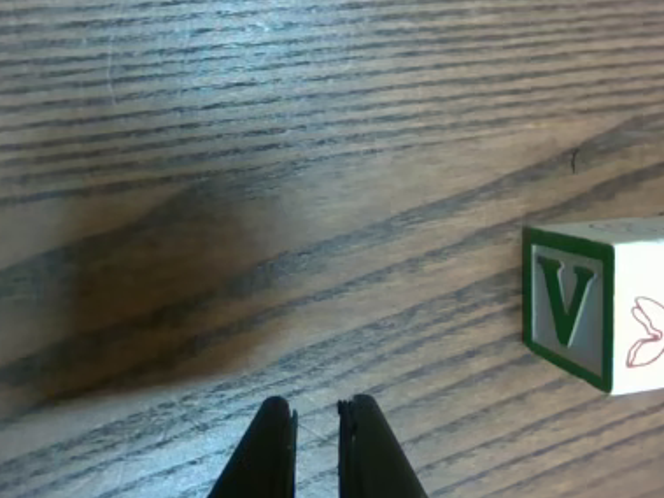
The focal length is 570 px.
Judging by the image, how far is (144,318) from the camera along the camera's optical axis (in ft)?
0.38

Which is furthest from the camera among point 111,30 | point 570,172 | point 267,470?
point 570,172

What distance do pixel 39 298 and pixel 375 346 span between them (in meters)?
0.07

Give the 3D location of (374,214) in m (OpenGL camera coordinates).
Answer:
(0.009, 0.008, -0.124)

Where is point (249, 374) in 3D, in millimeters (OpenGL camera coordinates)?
(-18, -27, -123)

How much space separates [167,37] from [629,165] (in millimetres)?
111

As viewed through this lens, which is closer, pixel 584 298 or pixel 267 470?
pixel 267 470

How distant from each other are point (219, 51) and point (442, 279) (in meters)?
0.07

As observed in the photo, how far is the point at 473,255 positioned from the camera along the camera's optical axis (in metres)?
0.13

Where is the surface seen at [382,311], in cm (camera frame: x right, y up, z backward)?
(1.1, -1.4, -12.9)

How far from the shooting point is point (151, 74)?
0.11 metres

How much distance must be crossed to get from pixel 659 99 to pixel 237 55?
102 millimetres

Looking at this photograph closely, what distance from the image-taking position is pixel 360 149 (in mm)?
121

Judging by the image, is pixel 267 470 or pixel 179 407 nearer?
pixel 267 470

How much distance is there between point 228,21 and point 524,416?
4.49 inches

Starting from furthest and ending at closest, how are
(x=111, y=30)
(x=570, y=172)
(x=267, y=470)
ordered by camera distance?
(x=570, y=172) > (x=111, y=30) > (x=267, y=470)

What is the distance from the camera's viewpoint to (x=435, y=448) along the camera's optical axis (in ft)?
0.45

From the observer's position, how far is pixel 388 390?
132 millimetres

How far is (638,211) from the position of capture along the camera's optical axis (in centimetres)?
14.2

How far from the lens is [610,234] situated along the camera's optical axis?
0.391 feet

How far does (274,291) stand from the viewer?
4.78 inches

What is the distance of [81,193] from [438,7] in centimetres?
8.4
